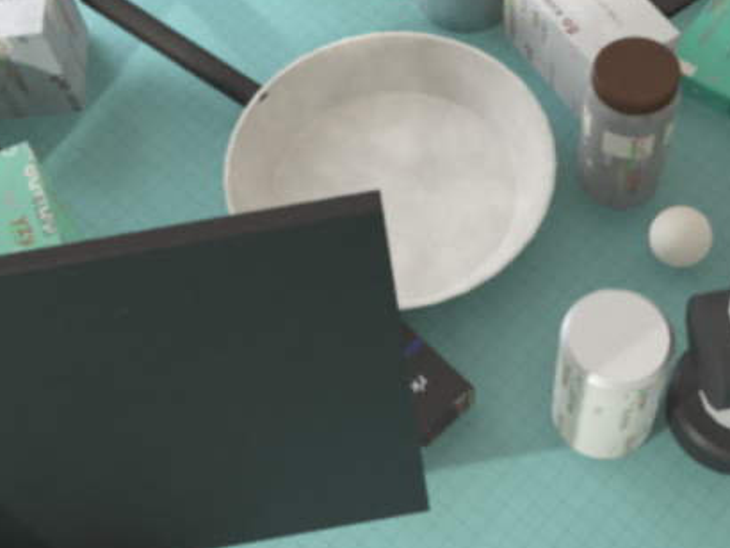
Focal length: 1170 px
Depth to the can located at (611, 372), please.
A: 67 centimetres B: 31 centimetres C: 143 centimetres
A
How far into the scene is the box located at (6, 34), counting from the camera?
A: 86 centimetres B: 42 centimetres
A
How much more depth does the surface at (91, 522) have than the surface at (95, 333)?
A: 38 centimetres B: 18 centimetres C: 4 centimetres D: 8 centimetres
B
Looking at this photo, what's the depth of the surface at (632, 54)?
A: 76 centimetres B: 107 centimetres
A
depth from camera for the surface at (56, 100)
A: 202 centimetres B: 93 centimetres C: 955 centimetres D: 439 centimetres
B
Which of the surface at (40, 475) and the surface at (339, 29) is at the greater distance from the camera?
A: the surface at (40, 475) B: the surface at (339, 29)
B
